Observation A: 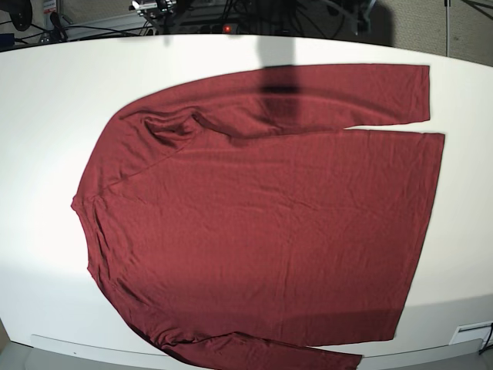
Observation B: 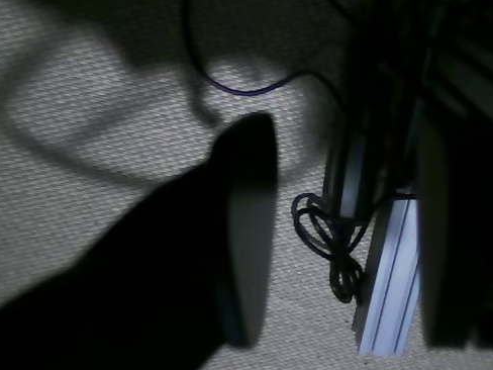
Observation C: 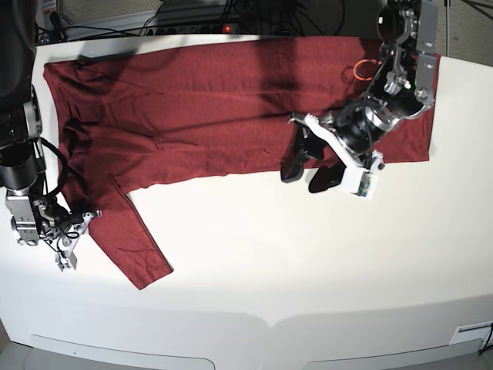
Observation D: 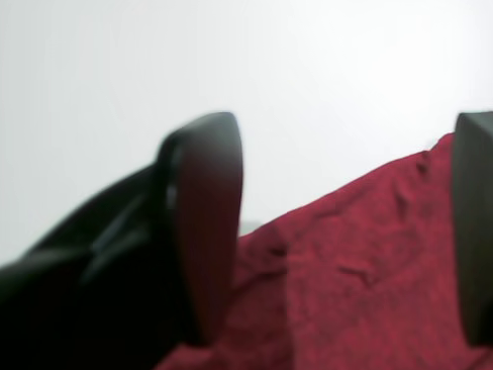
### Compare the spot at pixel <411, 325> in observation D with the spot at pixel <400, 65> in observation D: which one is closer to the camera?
The nearer to the camera, of the spot at pixel <411, 325> in observation D and the spot at pixel <400, 65> in observation D, is the spot at pixel <411, 325> in observation D.

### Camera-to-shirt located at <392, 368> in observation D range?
From the lens, the shirt located at <392, 368> in observation D is about 8.2 inches away.

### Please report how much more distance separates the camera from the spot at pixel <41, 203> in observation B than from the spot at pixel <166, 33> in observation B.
The depth of the spot at pixel <41, 203> in observation B minus the depth of the spot at pixel <166, 33> in observation B comes out to 3.8 inches.

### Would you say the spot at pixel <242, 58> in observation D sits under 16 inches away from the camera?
yes

